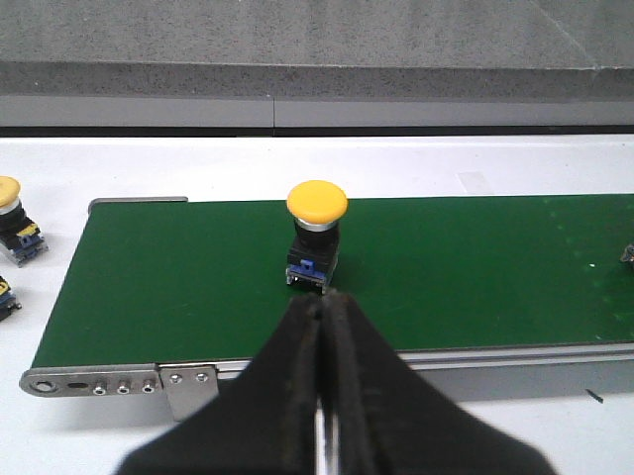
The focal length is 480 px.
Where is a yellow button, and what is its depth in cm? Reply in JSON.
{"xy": [318, 202], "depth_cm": 30.6}
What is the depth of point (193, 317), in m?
0.32
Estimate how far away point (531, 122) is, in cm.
61.6
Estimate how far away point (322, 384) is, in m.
0.10
